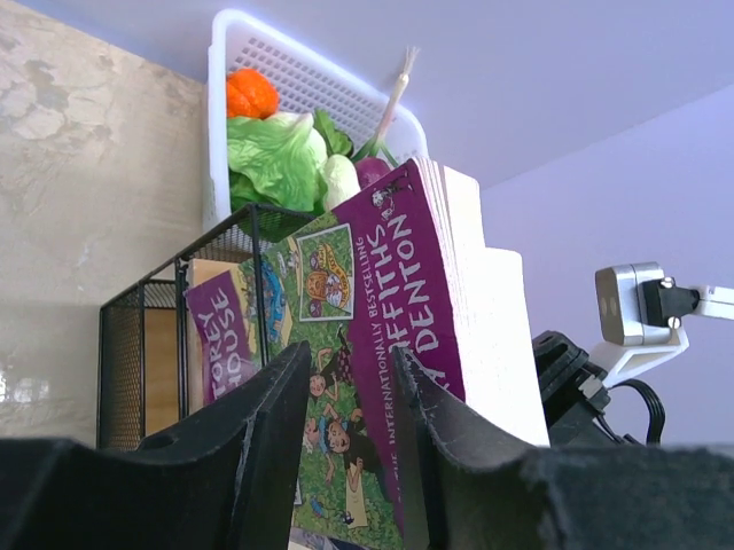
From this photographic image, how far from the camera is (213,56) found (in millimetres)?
420

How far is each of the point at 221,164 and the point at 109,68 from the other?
0.184m

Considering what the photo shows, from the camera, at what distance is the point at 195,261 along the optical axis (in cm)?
29.1

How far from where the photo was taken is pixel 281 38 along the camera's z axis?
0.492 metres

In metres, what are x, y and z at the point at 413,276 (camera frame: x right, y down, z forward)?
(0.013, -0.001, 0.145)

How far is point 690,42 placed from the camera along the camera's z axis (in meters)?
0.584

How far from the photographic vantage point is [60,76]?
0.412m

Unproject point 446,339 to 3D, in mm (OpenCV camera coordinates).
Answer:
(22, 19, 136)

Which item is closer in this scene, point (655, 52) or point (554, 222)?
point (655, 52)

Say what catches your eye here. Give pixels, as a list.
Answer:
- shelf [150, 332]

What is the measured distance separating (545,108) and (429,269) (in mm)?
661

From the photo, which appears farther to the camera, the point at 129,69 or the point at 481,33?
the point at 481,33

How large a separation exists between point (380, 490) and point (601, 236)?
75.8 cm

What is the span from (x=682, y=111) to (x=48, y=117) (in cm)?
86.6

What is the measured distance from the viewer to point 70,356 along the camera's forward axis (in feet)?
1.205

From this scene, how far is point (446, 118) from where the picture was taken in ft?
2.271

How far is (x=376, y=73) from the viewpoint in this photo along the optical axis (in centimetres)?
57.8

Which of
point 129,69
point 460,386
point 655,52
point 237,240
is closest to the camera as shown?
point 460,386
